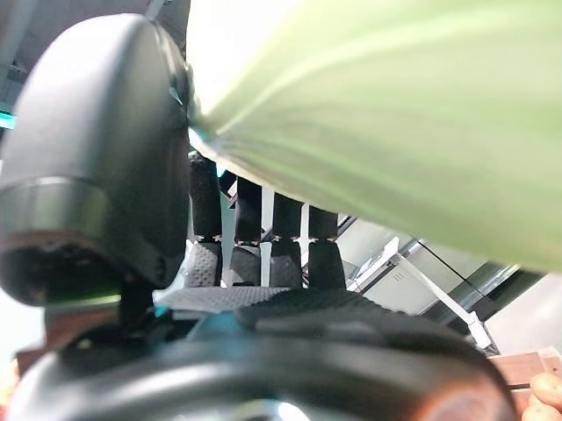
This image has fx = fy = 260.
<question>What depth would a depth sensor at the camera report for pixel column 96, row 313, in centimetres? Tell me briefly.</question>
<answer>Measured from the camera, pixel column 96, row 313 is 4.9 cm away.</answer>
